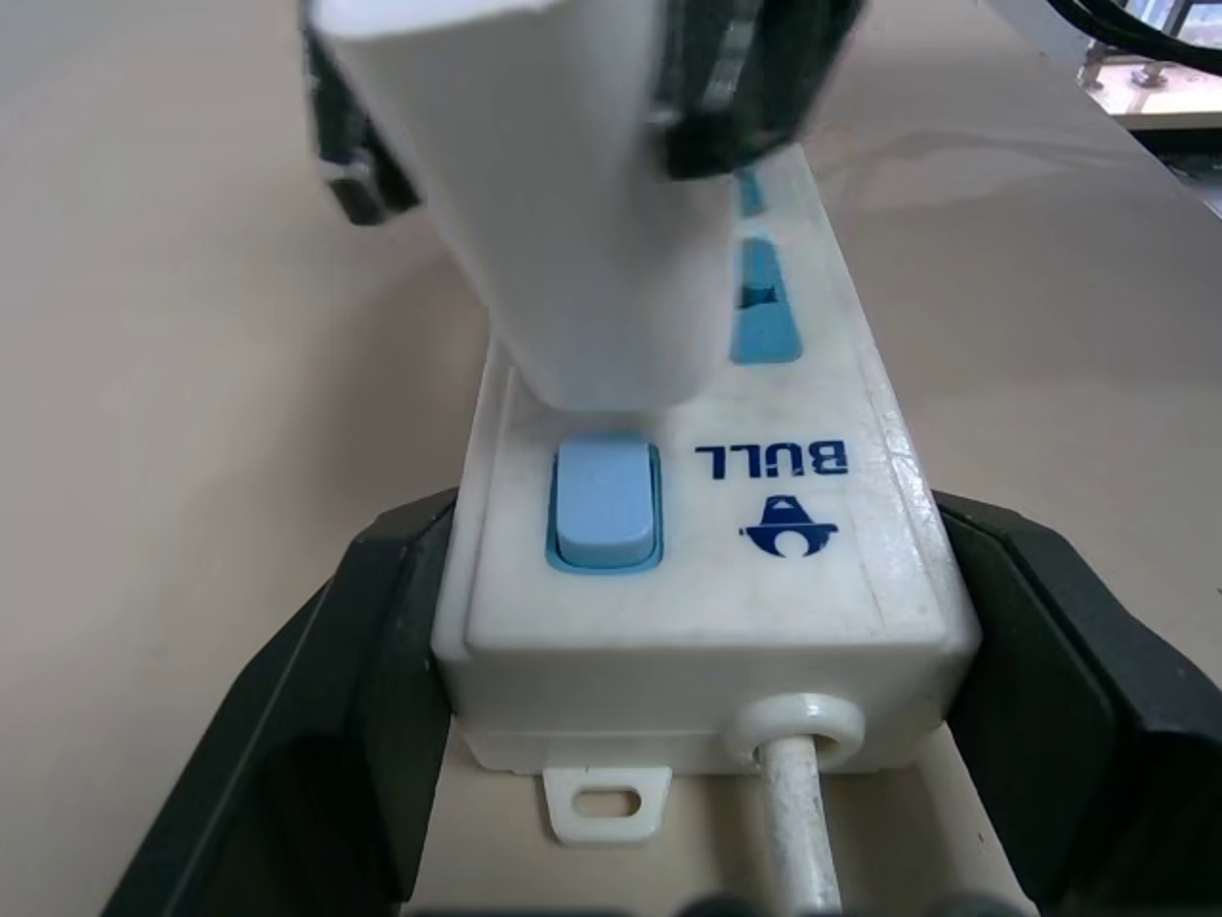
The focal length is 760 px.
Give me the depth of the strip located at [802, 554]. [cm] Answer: 8.3 centimetres
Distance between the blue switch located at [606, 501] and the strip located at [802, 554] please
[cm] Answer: 2.3 centimetres
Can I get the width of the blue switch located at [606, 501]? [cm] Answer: 1.2 centimetres
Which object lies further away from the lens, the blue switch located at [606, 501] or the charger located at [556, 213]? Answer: the blue switch
